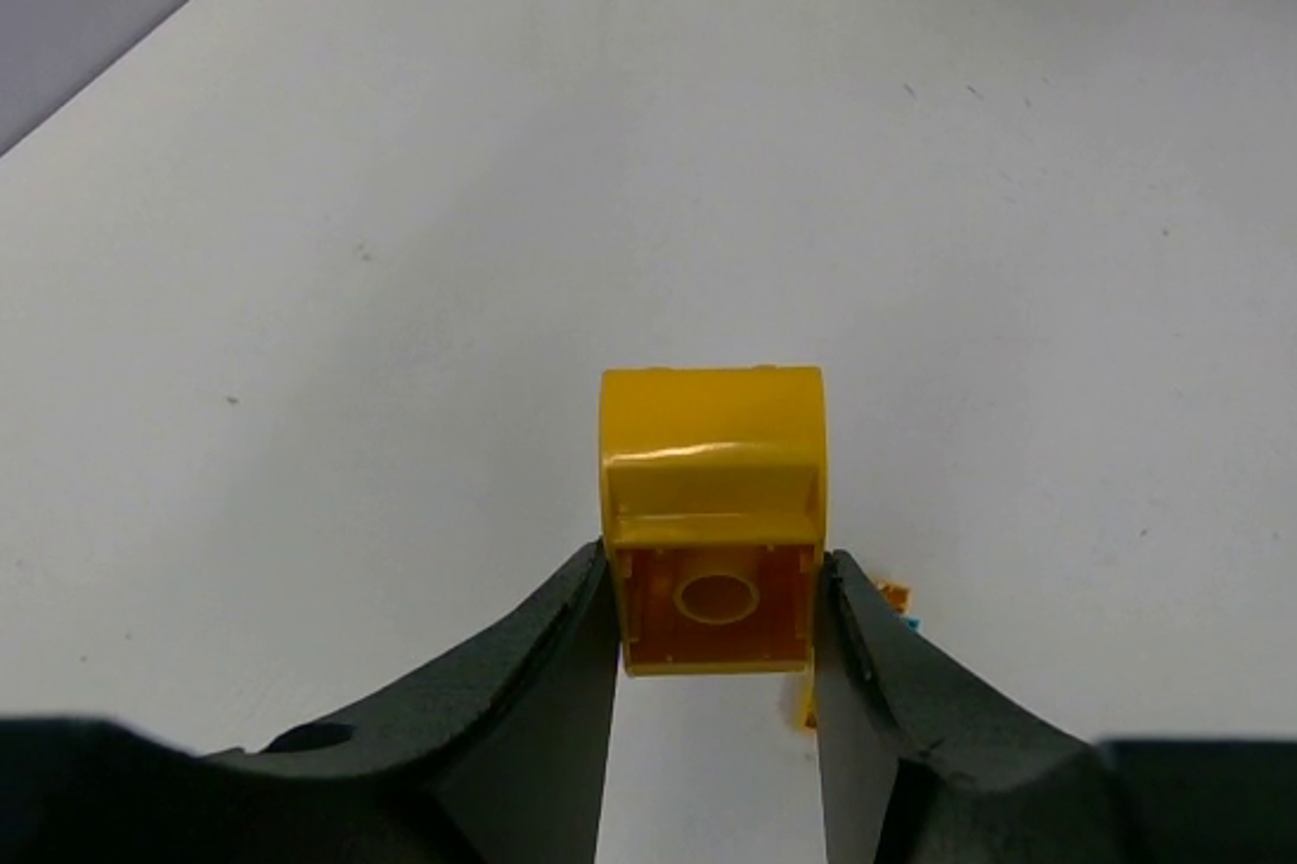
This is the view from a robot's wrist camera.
Input: Tell me if the yellow lego at (713, 455) is wider than 1.6 centimetres.
1. Yes 2. No
Output: 1
Input: Looking at this photo, what's the depth of the yellow lego at (713, 455)?
1. 6.0 centimetres 2. 8.6 centimetres 3. 12.3 centimetres
Output: 3
